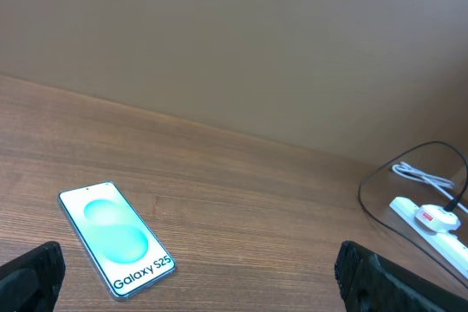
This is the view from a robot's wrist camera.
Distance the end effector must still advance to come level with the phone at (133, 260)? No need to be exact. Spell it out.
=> one hundred thirty-three millimetres
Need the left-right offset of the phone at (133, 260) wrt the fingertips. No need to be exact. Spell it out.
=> left: sixty-seven millimetres
